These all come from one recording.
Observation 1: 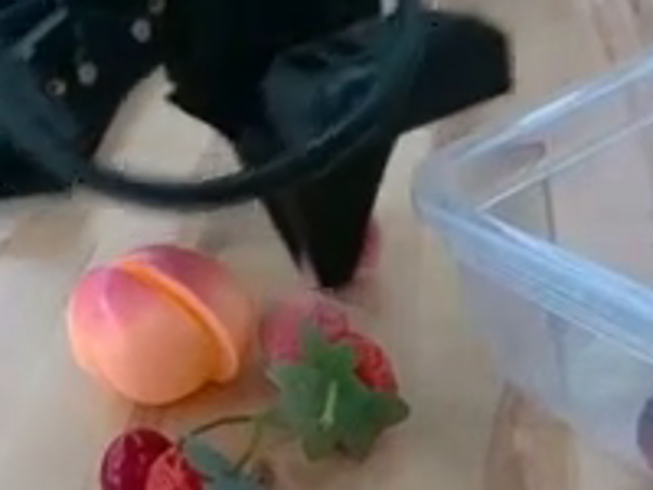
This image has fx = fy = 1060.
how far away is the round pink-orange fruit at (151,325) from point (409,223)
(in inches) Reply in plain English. approx 5.1 inches
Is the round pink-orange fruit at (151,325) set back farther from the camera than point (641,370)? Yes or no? Yes.
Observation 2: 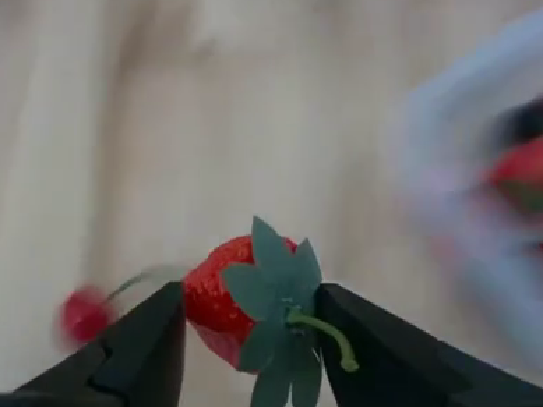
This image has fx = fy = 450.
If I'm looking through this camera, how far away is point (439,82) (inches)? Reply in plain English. 9.3 inches.
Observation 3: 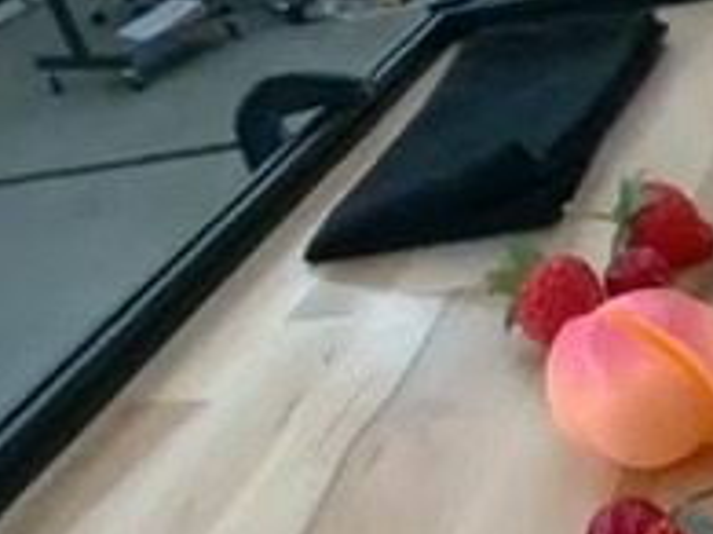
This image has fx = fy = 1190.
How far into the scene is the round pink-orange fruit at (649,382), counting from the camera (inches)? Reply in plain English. Depth: 12.7 inches.
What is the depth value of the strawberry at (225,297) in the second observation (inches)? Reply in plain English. Roughly 3.8 inches from the viewpoint.
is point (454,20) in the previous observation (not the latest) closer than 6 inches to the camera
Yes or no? No.
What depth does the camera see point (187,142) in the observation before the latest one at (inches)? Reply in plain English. Roughly 8.3 inches.
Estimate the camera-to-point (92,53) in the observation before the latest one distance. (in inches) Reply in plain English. It's roughly 8.7 inches from the lens.
